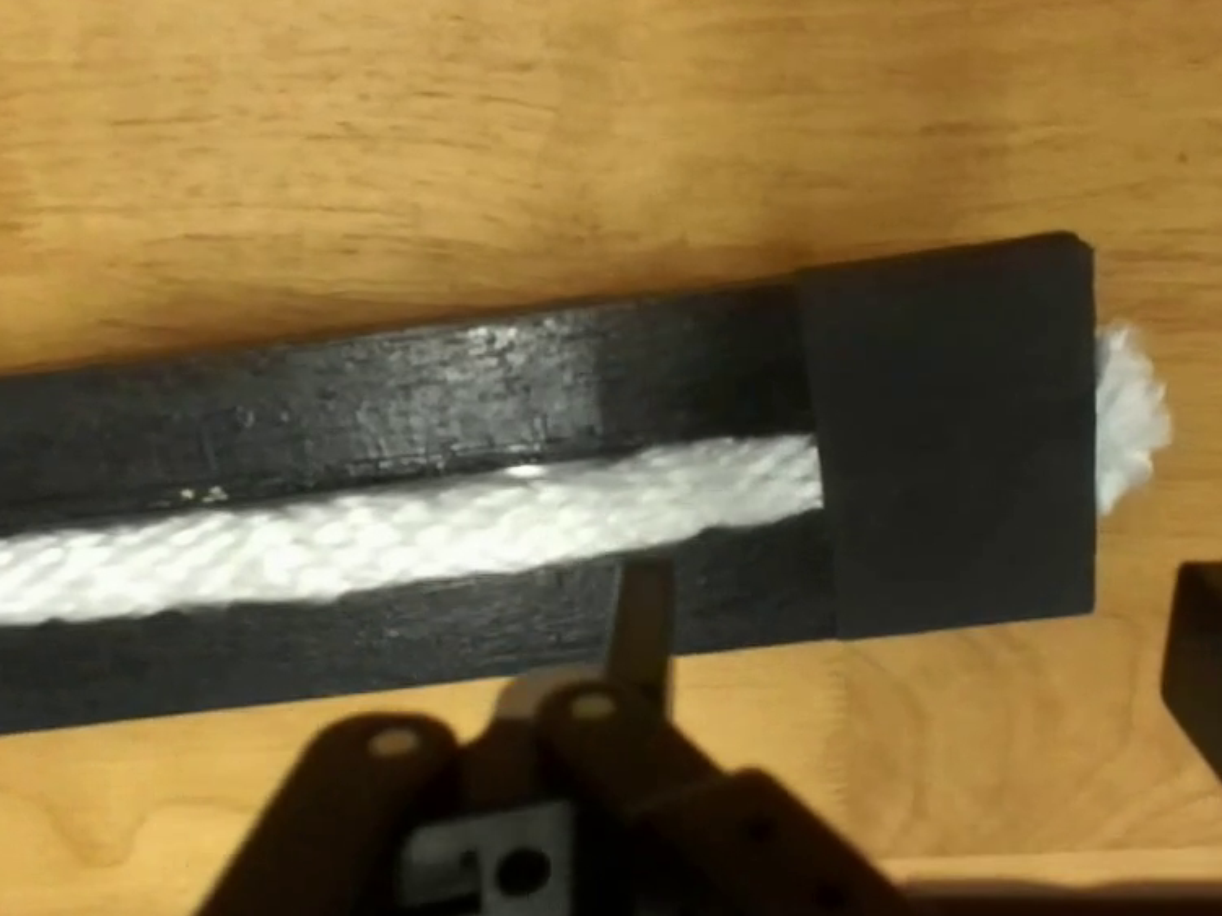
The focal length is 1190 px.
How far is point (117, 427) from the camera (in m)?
0.208
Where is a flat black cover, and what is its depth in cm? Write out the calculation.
Pixel: (954, 443)
Endpoints: (942, 251), (982, 623)
Apparent size = √((982 - 942)² + (623 - 251)²) = 374 px
Real size ≈ 6.9 cm
Depth = focal length · real size / apparent size = 1190 · 6.9 / 374 = 22.0 cm
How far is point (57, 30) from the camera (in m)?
0.238
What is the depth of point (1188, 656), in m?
0.161
